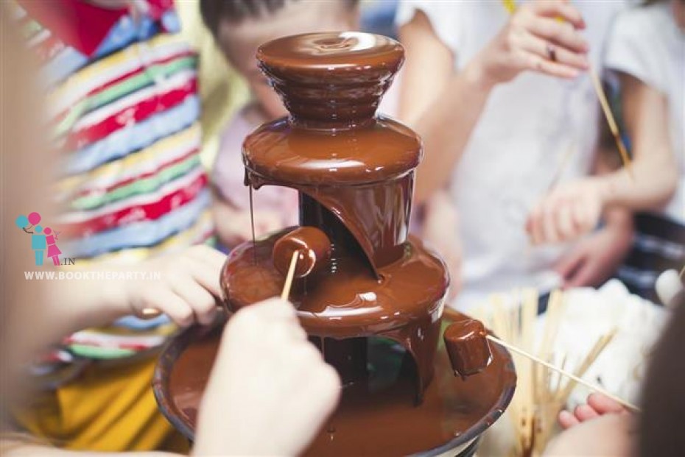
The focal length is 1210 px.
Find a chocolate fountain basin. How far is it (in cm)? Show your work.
Position in the image: (362, 403)
Opposite edges: (155, 380), (500, 412)
Size in the image = √((500 - 155)² + (412 - 380)²) = 346 px
True size ≈ 22.7 cm
Depth = focal length × true size / size in the image = 1210 × 22.7 / 346 = 79.4 cm
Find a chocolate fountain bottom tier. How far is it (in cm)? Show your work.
Position in the image: (342, 289)
Opposite edges: (221, 280), (444, 298)
Size in the image = √((444 - 221)² + (298 - 280)²) = 224 px
True size ≈ 14.1 cm
Depth = focal length × true size / size in the image = 1210 × 14.1 / 224 = 76.2 cm
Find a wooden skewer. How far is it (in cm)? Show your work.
Position in the image: (565, 373)
Opposite edges: (487, 336), (638, 410)
Size in the image = √((638 - 487)² + (410 - 336)²) = 168 px
True size ≈ 10.5 cm
Depth = focal length × true size / size in the image = 1210 × 10.5 / 168 = 75.6 cm
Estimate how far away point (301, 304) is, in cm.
75.2
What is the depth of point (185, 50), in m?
1.099
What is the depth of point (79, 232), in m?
1.057
